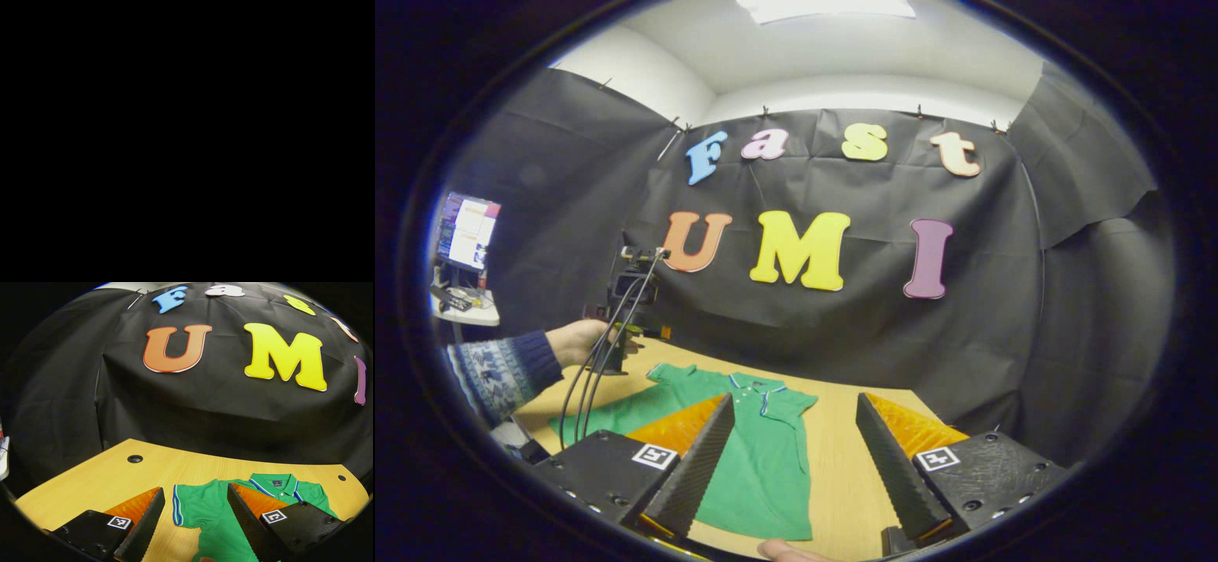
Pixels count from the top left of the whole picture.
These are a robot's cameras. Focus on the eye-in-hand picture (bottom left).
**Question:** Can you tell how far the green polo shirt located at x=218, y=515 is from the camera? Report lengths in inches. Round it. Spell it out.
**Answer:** seven inches

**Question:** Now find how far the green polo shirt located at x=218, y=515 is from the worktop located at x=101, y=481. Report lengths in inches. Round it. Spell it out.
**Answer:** twelve inches

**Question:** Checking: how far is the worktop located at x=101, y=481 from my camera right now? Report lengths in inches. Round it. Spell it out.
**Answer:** nine inches

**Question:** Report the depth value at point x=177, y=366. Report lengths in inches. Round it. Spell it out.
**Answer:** eighteen inches

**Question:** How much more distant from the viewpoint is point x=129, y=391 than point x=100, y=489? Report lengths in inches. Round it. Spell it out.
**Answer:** thirteen inches

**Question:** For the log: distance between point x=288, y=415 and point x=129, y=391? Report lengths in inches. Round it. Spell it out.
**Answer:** twenty-seven inches

